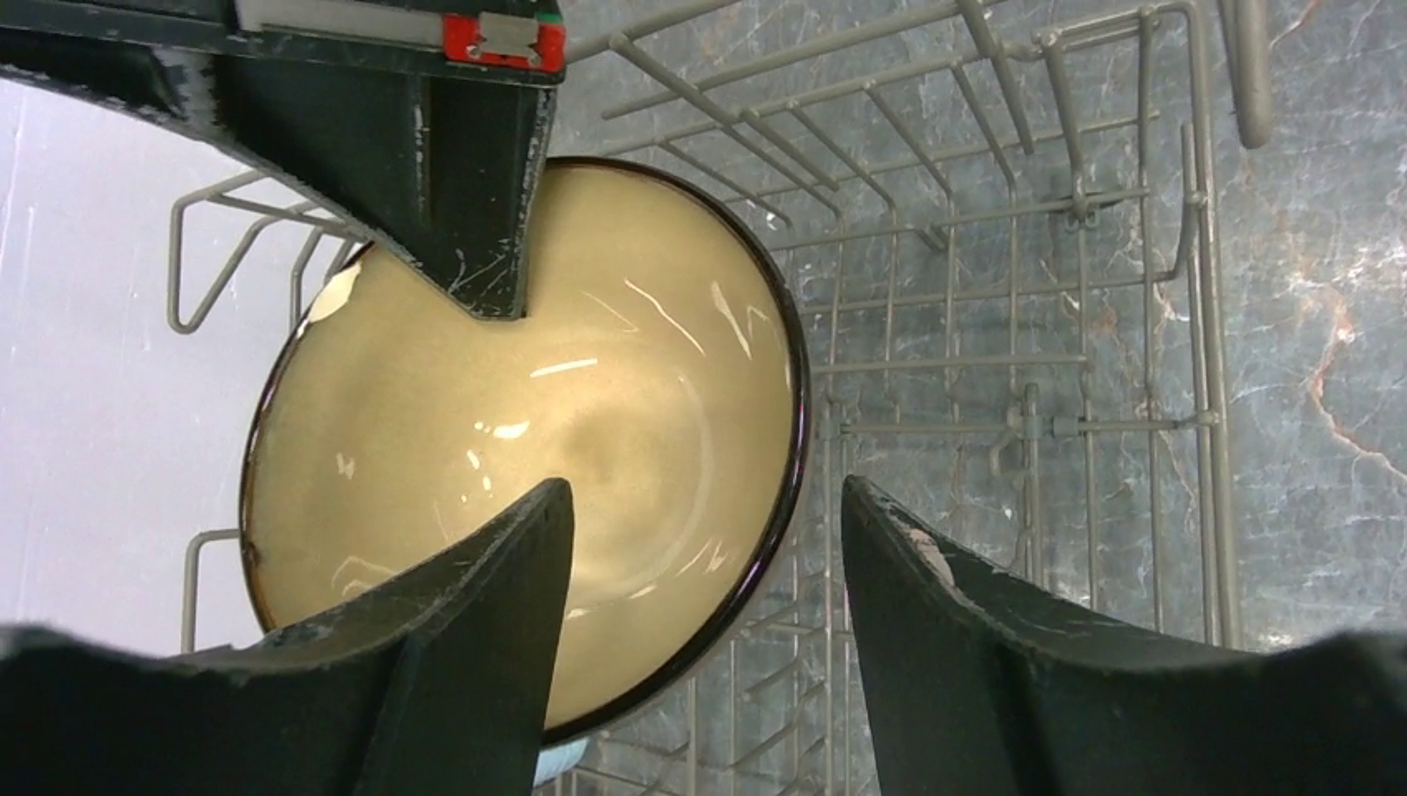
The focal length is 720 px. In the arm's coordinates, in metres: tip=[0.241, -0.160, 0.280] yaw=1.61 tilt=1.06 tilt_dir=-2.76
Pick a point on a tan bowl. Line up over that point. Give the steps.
Tan bowl: pixel (628, 393)
Where the gripper would land: (739, 487)
Gap right in the image: about -0.041 m
Gap up in the image: about 0.025 m
Image right, in the arm's axes = (cos(yaw), sin(yaw)) = (cos(1.61), sin(1.61)) = (-0.039, 0.999)
Image up, in the arm's axes = (-sin(yaw), cos(yaw)) = (-0.999, -0.039)
Move = gap right * image right + gap up * image up = -0.041 * (-0.039, 0.999) + 0.025 * (-0.999, -0.039) = (-0.023, -0.042) m
Goal = tip + move = (0.241, -0.160) + (-0.023, -0.042) = (0.218, -0.202) m
Distance to move = sqrt((-0.023)^2 + (-0.042)^2) = 0.048 m
Lined up to begin with (within 0.02 m)? 0.048 >= 0.02, so no
